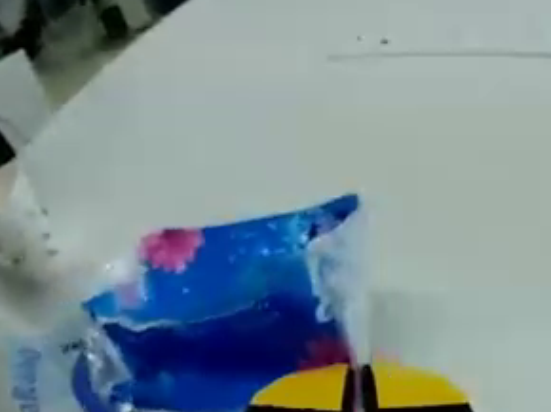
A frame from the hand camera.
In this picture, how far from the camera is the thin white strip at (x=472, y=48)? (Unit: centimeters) That's 31.8 centimeters.
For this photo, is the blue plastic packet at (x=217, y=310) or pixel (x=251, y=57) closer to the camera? The blue plastic packet at (x=217, y=310), by the look of it.
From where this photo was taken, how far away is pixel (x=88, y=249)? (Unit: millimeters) Roughly 299 millimeters from the viewpoint.
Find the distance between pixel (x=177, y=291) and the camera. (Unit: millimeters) Maybe 168 millimeters.
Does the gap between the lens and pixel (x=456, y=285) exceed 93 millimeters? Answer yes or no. Yes.
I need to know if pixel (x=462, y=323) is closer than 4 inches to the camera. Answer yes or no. No.
